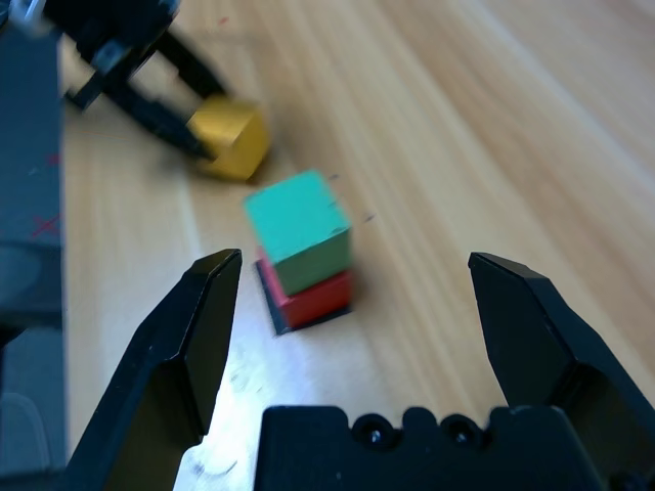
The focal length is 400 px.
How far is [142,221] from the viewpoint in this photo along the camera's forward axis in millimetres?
290

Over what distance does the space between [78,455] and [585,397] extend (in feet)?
0.30

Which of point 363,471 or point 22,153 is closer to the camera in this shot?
point 363,471

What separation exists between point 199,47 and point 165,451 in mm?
402

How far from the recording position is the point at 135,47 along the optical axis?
0.801 feet

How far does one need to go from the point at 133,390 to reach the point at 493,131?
31.8cm

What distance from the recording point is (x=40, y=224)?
4.058 feet

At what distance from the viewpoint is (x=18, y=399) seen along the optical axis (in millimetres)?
992

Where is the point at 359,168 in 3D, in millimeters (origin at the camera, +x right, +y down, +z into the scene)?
(28, -57, 306)

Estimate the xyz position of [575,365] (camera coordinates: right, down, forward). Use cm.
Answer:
(4.9, 2.4, 7.8)

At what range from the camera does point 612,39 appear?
35.8 cm

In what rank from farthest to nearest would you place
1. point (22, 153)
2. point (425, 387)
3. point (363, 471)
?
point (22, 153) > point (425, 387) > point (363, 471)

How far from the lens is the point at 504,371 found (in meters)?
0.10

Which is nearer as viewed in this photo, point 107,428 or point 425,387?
point 107,428

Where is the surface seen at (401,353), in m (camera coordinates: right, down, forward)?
(0.045, 0.063, 0.232)

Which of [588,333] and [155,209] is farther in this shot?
[155,209]

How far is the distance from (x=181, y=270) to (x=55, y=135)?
1.51 m

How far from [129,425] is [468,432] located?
0.05 metres

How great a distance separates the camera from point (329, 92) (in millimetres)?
352

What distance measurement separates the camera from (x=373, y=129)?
1.073 ft

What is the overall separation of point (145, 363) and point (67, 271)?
23.9cm

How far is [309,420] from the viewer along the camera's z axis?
6.1 cm

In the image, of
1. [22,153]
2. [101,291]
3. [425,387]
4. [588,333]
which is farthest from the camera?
[22,153]
